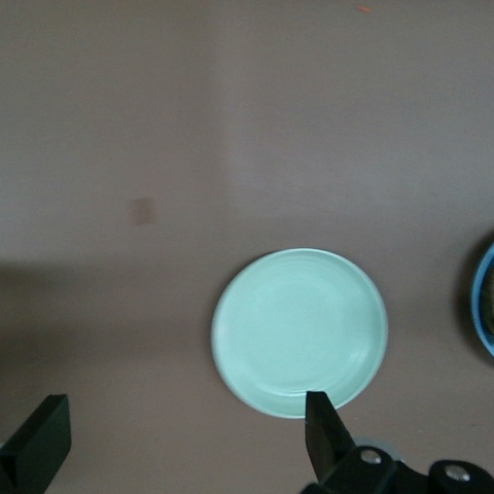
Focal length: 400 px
How far must the end effector move forward until its tips are level with the pale mint-green plate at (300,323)? Measure in centimetres. Answer in JSON. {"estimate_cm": 30.3}
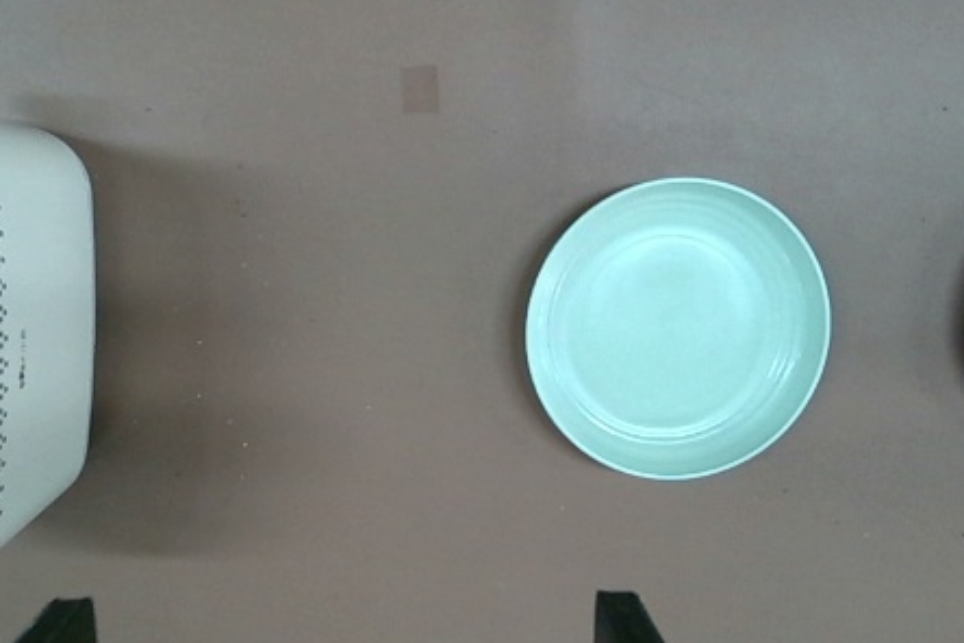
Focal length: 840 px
How far must the end effector move forward until its tips are level with the mint-green plate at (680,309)? Measure in centimetres. Answer in JSON. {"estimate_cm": 39.7}
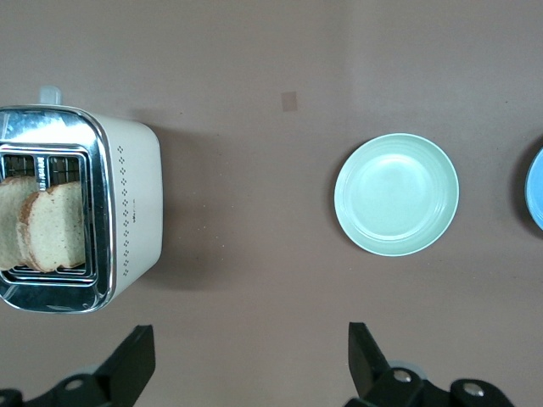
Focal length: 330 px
How far must the end effector move forward until its tips are level with the mint-green plate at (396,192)? Measure in centimetres. Answer in JSON. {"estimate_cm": 38.1}
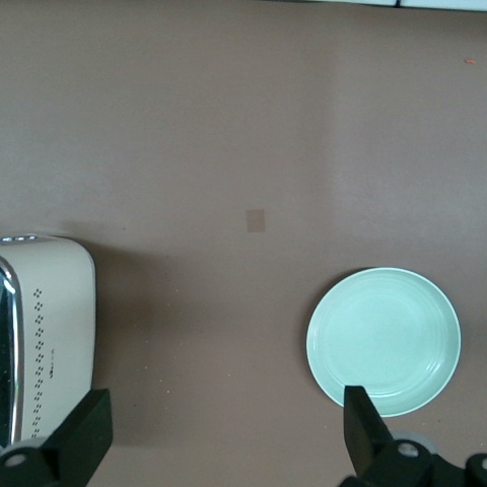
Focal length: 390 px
How far must the end effector move forward until its tips are level with the mint-green plate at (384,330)? Measure in centimetres. Answer in JSON. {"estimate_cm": 35.1}
